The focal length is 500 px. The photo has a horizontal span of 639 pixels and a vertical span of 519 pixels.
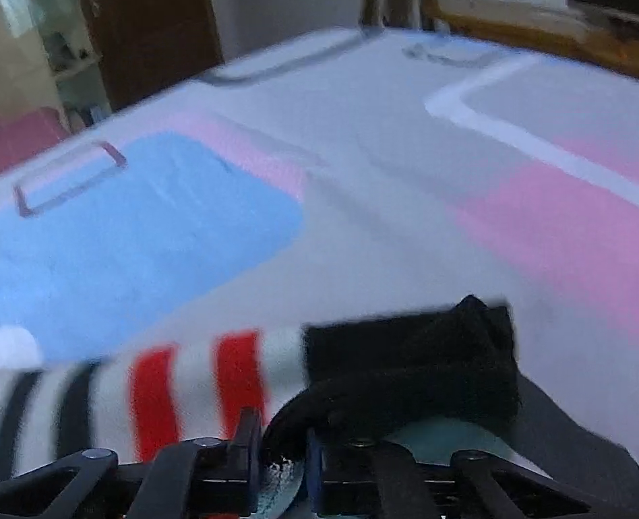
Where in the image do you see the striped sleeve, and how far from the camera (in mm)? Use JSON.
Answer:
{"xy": [176, 400], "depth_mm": 172}

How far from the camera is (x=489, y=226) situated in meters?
0.240

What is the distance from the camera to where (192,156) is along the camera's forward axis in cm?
37.0

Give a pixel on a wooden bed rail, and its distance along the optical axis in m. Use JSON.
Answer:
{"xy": [621, 36], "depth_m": 1.080}

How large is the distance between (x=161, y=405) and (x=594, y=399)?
0.511 feet

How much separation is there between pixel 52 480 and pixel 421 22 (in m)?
2.070

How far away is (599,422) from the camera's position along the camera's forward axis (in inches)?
5.70

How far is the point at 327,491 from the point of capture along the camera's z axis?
8.3 cm

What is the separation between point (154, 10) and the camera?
2712mm

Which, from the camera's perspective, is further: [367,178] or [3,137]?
[3,137]

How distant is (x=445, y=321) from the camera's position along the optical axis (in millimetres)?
160

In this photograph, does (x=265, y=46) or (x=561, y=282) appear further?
(x=265, y=46)

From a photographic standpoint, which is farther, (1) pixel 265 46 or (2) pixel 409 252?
(1) pixel 265 46

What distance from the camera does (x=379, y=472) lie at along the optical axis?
0.082m

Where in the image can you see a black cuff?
(418, 366)

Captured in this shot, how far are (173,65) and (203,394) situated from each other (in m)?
3.175

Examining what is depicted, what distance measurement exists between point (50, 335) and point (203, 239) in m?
0.098

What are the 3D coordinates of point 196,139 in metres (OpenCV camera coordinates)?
(-0.099, -0.099, 0.395)

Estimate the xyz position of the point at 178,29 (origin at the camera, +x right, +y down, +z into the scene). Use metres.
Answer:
(-0.861, -1.472, 2.872)

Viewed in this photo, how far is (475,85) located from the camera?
0.395m
